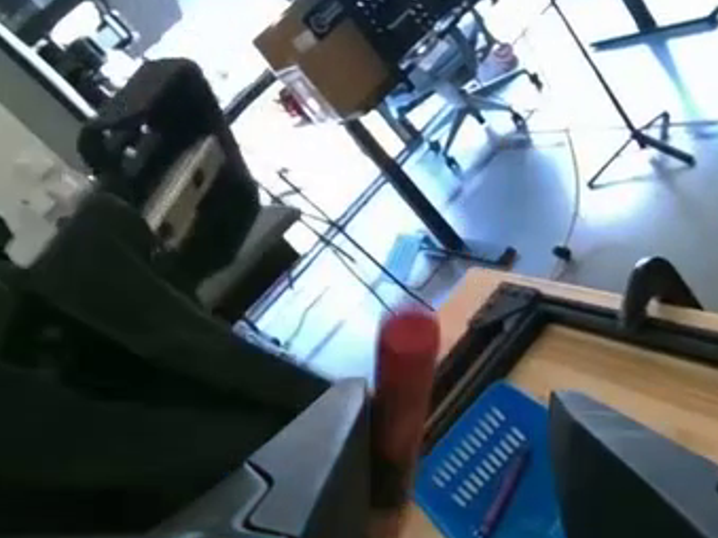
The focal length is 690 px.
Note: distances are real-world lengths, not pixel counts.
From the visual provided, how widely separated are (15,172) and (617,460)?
1.92 metres

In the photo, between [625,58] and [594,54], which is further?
[594,54]

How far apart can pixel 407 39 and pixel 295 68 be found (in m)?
0.35

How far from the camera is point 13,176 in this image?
1.76 m

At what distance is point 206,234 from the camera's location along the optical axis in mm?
215

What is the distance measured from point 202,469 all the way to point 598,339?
51.0 cm

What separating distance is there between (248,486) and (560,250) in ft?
7.76

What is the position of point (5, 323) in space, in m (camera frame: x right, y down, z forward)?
(-0.073, 0.011, 0.147)

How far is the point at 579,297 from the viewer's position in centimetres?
60.8

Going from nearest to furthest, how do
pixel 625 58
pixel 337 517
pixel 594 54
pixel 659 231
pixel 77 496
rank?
pixel 337 517, pixel 77 496, pixel 659 231, pixel 625 58, pixel 594 54

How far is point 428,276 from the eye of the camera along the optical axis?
285.7cm

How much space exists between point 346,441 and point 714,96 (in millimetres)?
2718

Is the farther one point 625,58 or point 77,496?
point 625,58

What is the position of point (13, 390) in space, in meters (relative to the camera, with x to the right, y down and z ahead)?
(-0.064, 0.023, 0.131)

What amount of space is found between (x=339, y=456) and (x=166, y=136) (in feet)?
0.46

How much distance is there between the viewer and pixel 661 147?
7.692 ft

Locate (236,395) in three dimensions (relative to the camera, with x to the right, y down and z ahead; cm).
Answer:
(-2.4, 2.4, 13.4)

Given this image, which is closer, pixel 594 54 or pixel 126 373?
pixel 126 373

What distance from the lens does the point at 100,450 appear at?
12.8 cm

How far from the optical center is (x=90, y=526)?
12.5 centimetres

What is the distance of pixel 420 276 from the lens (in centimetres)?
289.1

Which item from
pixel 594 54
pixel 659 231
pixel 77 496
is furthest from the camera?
pixel 594 54

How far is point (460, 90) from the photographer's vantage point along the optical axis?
340.5cm
